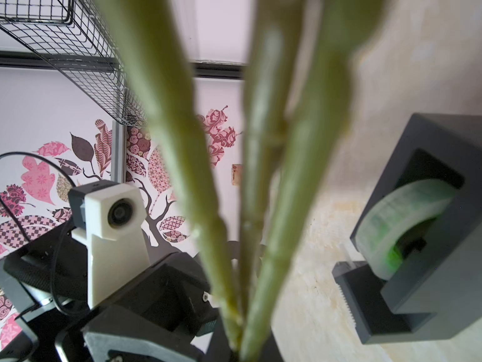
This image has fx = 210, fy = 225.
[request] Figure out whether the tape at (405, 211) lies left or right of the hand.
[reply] right
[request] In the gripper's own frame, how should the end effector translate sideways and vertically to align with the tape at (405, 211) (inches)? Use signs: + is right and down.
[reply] 2.6, -1.5
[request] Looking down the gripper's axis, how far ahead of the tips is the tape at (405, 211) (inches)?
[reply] 0.4
